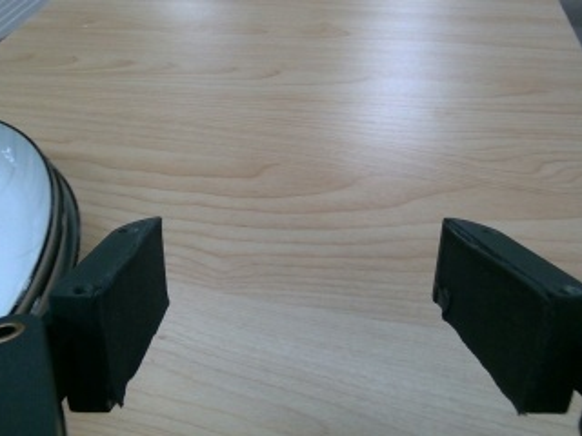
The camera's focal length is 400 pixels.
Prompt: How much extra depth does the spot at [275, 71] have over the spot at [128, 149]? Answer in a sentence.
Response: Depth-wise, the spot at [275, 71] exceeds the spot at [128, 149] by 4.8 cm.

Prompt: Depth of the spot at [166, 59] from the viewer? Answer in a sentence.
Response: Along the camera's viewing axis, the spot at [166, 59] is 30.6 cm out.

Prompt: Taking depth into account, what's the distance between the spot at [157, 71] and the spot at [166, 59]? Answer in a sentence.
Response: The distance of the spot at [157, 71] from the spot at [166, 59] is about 1.9 cm.

Prompt: Depth ordering question: the spot at [368, 99] in front of the spot at [346, 255] relative to the camera?
Response: nope

Prompt: The spot at [128, 149] is how far from the spot at [275, 71]? Answer in a sentence.
Response: The spot at [128, 149] lies at a distance from the spot at [275, 71] of about 12.1 cm.

Prompt: Tell me how far into the scene the spot at [157, 71] sits, measured from the camera. Answer in a sentence.
Response: In camera coordinates, the spot at [157, 71] has a depth of 29.4 cm.

Prompt: depth of the spot at [246, 191]
Answer in a sentence.
Response: The spot at [246, 191] appears at a camera distance of 21.8 cm.

